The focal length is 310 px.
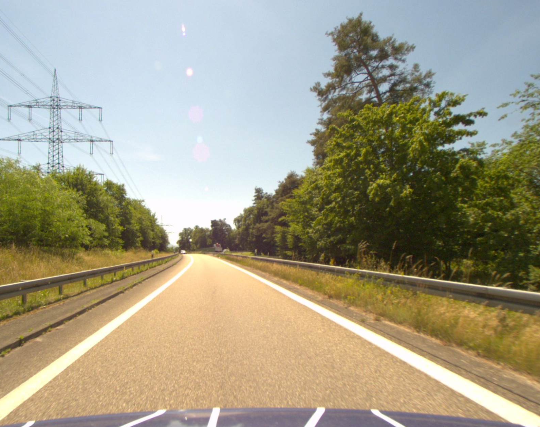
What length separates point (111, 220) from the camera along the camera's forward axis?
33325 mm

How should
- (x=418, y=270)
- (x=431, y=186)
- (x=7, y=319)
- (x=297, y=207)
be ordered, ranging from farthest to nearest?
(x=297, y=207) → (x=418, y=270) → (x=431, y=186) → (x=7, y=319)

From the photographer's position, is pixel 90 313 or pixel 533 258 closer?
pixel 90 313

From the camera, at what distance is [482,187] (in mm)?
12736

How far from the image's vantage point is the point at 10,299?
5.67 metres

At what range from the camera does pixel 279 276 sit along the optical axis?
15.1 metres

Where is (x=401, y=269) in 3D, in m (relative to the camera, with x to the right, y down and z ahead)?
(4.64, 2.12, 12.18)

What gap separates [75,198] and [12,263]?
13.7 metres

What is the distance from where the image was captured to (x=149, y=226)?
6131 centimetres

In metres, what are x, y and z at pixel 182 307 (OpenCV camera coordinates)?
(-2.60, 2.76, 8.53)

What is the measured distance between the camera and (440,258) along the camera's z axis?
1291 cm

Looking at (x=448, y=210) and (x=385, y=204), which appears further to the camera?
(x=385, y=204)

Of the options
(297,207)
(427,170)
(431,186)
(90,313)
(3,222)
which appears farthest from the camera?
(297,207)

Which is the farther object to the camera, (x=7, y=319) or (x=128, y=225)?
(x=128, y=225)

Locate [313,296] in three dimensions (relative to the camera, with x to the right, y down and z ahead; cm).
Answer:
(130, 267, 1000)

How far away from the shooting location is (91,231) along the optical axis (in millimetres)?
29682

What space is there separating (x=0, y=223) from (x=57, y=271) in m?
6.05

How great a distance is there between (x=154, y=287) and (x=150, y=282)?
2.37 metres

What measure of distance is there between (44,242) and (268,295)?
18.8 meters

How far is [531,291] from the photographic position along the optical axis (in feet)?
29.7

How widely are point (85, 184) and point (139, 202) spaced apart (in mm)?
42886

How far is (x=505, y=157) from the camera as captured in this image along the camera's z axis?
20.7 metres

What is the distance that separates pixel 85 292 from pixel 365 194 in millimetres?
11078
